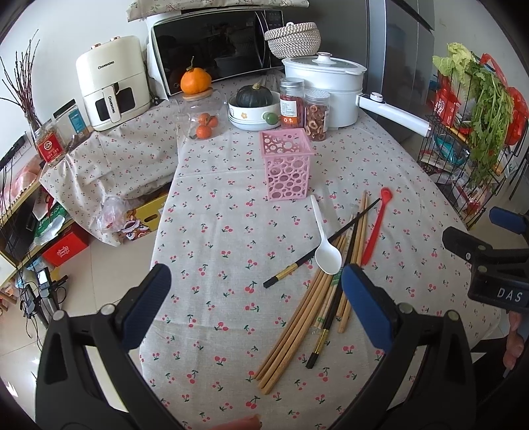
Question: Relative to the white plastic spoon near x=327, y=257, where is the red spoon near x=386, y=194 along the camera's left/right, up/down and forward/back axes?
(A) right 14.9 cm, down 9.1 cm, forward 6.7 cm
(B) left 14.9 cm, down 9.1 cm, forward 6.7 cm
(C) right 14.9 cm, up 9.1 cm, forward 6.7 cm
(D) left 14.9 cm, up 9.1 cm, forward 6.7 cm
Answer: (C) right 14.9 cm, up 9.1 cm, forward 6.7 cm

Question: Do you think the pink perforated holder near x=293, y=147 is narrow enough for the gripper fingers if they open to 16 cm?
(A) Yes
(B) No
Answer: (A) Yes

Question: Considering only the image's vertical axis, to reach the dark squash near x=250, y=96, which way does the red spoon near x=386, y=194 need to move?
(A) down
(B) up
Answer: (B) up

